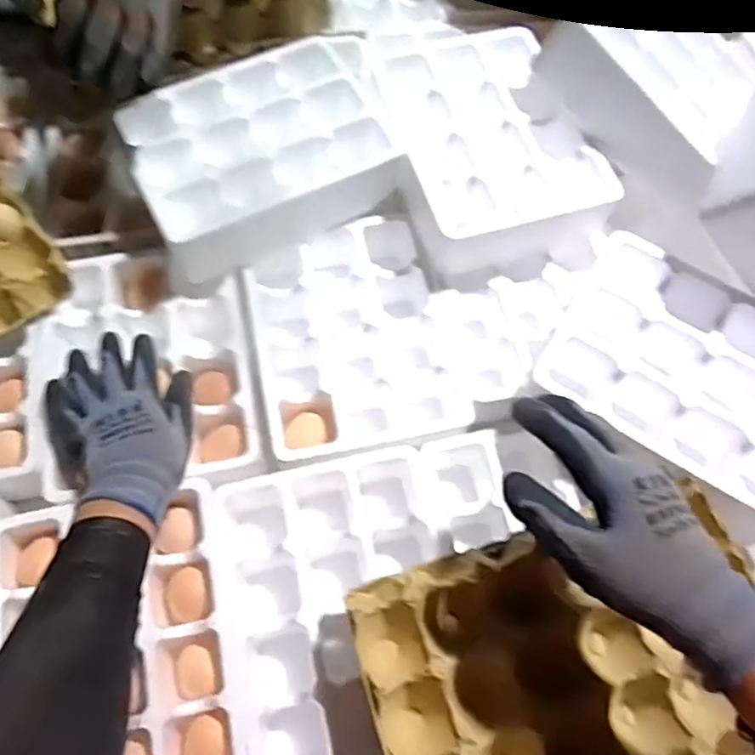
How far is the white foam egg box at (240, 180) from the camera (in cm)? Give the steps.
Edges: (146, 204), (389, 119)
Actual size ≈ 26.4 cm
Size in the image = √((389 − 146)² + (204 − 119)²) = 257 px
Focal length ≈ 650 px
Depth = focal length × actual size / size in the image = 650 × 26.4 / 257 = 66.8 cm
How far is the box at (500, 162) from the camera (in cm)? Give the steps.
Edges: (421, 25), (480, 285)
Actual size ≈ 28.2 cm
Size in the image = √((480 − 421)² + (285 − 25)²) = 267 px
Depth = focal length × actual size / size in the image = 650 × 28.2 / 267 = 68.7 cm
